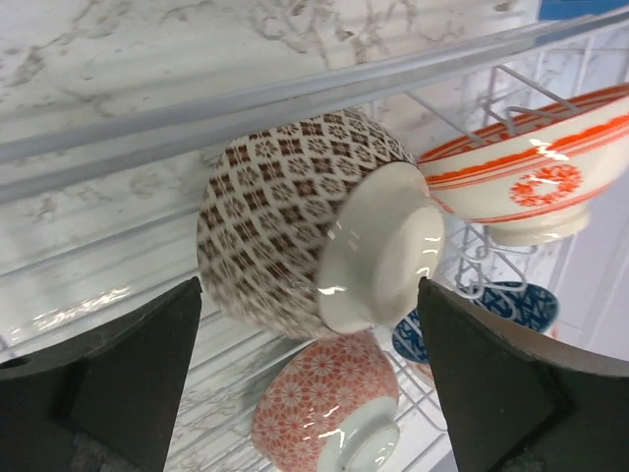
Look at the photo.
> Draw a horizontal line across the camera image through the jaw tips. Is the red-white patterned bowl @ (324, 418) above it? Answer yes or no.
No
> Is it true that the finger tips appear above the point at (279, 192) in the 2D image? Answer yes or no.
No
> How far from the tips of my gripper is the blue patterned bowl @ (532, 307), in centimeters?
18.7
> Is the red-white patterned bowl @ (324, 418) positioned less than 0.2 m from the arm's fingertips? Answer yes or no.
Yes
